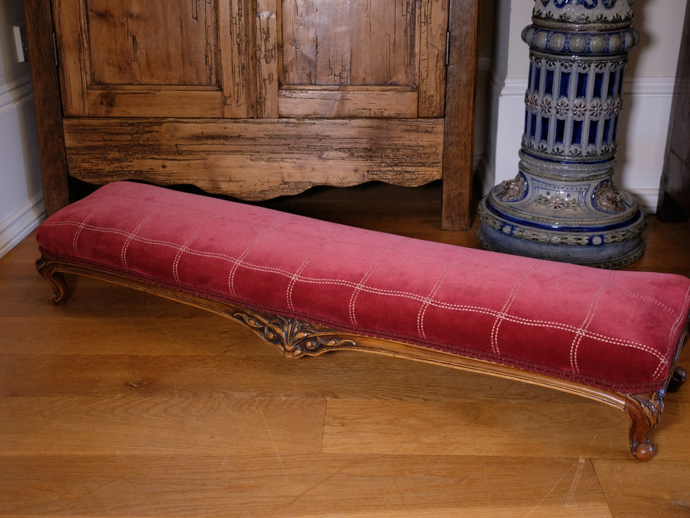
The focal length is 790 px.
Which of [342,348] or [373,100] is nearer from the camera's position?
[342,348]

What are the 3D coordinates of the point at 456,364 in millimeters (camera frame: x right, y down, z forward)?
(218, 206, 1549)

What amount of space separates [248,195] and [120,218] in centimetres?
70

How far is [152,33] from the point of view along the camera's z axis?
240cm

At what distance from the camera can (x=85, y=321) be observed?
2.01 meters

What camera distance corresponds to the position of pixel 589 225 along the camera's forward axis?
2.24m

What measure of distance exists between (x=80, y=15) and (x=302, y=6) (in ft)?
2.20

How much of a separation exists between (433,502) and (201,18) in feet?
5.35

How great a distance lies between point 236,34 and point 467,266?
118cm

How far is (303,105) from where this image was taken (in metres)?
2.45

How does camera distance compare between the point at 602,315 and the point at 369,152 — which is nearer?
the point at 602,315

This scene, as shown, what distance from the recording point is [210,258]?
174 cm

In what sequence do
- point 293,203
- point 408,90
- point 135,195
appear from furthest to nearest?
point 293,203, point 408,90, point 135,195

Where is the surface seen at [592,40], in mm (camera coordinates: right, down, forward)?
(657, -578, 2097)

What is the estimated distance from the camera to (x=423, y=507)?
135 cm

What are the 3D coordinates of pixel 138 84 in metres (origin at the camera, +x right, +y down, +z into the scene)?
(-0.64, -0.54, 2.46)

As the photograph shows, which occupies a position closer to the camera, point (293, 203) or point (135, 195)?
point (135, 195)

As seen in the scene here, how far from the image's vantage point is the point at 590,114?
2190mm

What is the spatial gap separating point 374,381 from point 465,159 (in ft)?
3.29

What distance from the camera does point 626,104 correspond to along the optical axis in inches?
104

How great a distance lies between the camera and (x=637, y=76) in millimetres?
2615

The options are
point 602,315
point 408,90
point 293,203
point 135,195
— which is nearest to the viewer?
point 602,315

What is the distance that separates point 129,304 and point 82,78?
2.61 feet
